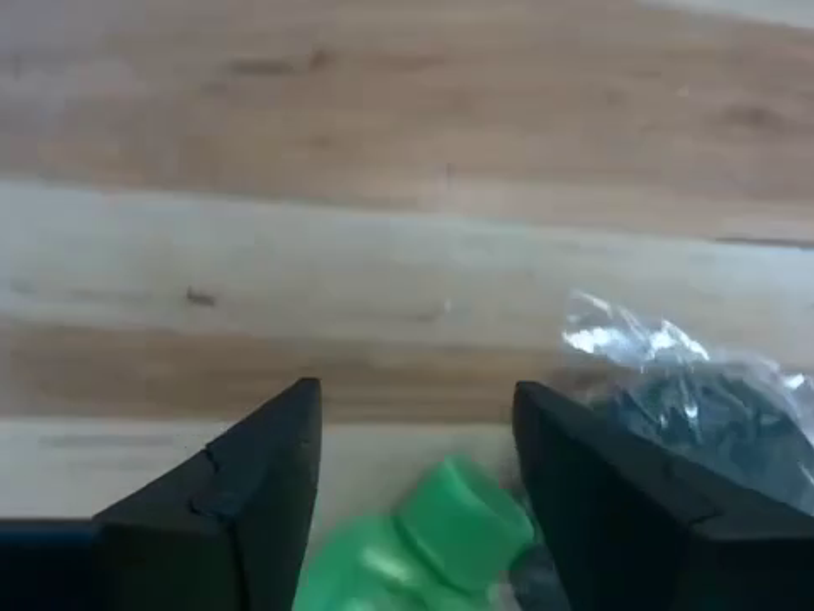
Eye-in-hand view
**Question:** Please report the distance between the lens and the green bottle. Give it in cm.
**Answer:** 11.2 centimetres

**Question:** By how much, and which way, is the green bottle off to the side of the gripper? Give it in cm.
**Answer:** right 0.1 centimetres

